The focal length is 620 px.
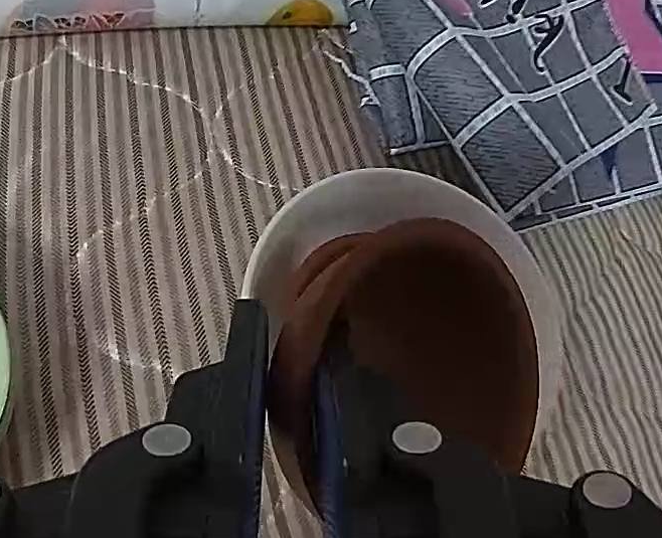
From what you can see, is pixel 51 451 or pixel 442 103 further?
pixel 442 103

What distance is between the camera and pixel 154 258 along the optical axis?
253 mm

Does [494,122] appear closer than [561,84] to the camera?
Yes

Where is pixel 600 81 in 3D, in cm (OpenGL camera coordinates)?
(16.8, 10.8, -34.2)

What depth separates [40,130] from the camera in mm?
260

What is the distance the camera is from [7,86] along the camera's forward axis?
0.263 metres

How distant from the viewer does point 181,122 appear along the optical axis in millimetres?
286

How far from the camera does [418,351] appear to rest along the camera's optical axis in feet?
0.453

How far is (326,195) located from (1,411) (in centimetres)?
13.3

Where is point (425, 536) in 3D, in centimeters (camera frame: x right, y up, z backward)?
(1.2, -3.3, -7.1)

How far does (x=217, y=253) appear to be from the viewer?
0.262 m

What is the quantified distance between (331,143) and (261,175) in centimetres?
4.4

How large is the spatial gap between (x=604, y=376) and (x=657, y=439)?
49 millimetres

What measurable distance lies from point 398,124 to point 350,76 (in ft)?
0.140

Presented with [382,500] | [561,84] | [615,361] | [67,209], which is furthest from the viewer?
[561,84]

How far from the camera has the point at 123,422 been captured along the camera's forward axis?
0.221 metres

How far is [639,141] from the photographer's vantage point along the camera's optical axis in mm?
356

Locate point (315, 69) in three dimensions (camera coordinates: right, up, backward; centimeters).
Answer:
(-0.8, 10.8, -32.5)

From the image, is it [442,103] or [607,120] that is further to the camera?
[607,120]

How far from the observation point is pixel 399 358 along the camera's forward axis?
0.449 feet

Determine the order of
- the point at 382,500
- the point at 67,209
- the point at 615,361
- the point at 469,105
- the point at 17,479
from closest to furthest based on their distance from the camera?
the point at 382,500, the point at 17,479, the point at 67,209, the point at 469,105, the point at 615,361

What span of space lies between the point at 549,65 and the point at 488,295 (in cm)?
24.7

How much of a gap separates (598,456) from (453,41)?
8.32 inches
